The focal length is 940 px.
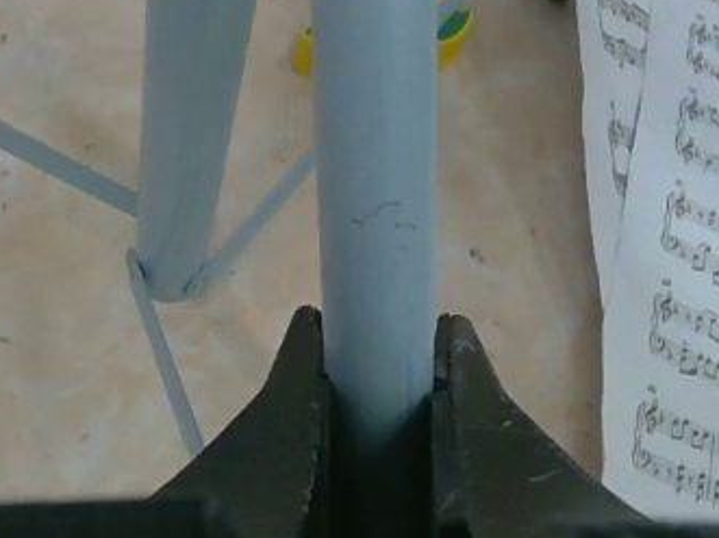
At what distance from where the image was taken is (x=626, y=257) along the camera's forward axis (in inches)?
12.99

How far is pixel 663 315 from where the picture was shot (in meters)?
0.326

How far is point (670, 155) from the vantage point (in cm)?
34.9

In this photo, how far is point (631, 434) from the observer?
30.6 centimetres

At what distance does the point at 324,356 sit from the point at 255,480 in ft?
0.101

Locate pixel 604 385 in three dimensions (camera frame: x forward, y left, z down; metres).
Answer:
(0.312, -0.082, 0.038)

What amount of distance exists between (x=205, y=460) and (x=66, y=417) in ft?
0.651

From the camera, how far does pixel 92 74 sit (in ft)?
1.073

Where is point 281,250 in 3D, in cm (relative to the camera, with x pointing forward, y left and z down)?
(31.4, 2.6, -0.7)

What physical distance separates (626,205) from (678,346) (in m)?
0.054

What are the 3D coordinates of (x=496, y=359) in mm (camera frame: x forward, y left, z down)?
(315, -46, 30)

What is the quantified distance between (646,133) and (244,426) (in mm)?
287

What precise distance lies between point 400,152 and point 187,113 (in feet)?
0.323

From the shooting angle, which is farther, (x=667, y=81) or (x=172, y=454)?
(x=667, y=81)

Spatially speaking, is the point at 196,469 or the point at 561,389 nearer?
the point at 196,469

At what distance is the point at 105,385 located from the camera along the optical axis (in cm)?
28.2

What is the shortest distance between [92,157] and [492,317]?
14.5cm

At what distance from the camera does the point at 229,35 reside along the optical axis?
16.8 cm

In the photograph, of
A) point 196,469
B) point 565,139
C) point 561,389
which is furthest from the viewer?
point 565,139

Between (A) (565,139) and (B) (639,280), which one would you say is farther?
(A) (565,139)

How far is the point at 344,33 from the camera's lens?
0.091 m

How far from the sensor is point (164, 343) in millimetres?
289

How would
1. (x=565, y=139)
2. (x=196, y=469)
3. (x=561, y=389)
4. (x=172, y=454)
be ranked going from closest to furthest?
(x=196, y=469) < (x=172, y=454) < (x=561, y=389) < (x=565, y=139)
